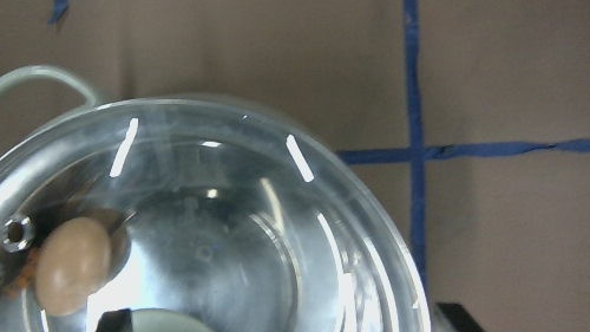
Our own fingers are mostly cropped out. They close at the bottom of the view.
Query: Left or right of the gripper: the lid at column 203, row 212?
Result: left
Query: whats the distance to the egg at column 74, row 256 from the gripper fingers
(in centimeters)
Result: 18.7 cm
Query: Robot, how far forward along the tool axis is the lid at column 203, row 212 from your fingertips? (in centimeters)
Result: 18.6 cm
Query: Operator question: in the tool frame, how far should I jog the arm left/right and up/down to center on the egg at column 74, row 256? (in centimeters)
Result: left 10.6 cm and down 3.1 cm
